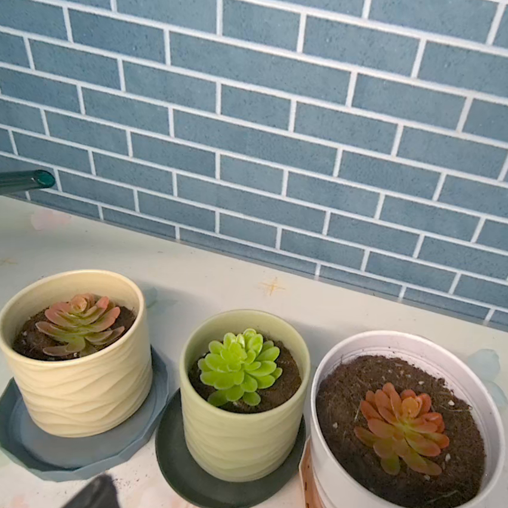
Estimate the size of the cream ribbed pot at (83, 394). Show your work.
Actual size ~ 13.2 cm
Edges: (51, 276), (117, 424)
Apparent size = sqrt((117 - 51)**2 + (424 - 276)**2) = 162 px
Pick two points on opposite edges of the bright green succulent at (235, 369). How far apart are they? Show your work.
Actual size ~ 5.9 cm
Edges: (200, 375), (275, 363)
Apparent size = sqrt((275 - 200)**2 + (375 - 363)**2) = 76 px
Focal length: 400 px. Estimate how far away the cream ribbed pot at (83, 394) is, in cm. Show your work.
Depth = focal length * actual size / apparent size = 400 * 13.2 / 162 = 32.6 cm
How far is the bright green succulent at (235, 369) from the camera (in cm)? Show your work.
Depth = focal length * actual size / apparent size = 400 * 5.9 / 76 = 31.1 cm
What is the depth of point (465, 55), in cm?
40.6
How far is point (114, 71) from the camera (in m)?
0.49
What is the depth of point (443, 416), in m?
0.30
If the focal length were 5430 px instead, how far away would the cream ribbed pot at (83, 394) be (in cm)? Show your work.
Depth = focal length * actual size / apparent size = 5430 * 13.2 / 162 = 442.4 cm
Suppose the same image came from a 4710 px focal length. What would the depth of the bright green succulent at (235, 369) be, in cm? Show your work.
Depth = focal length * actual size / apparent size = 4710 * 5.9 / 76 = 365.6 cm
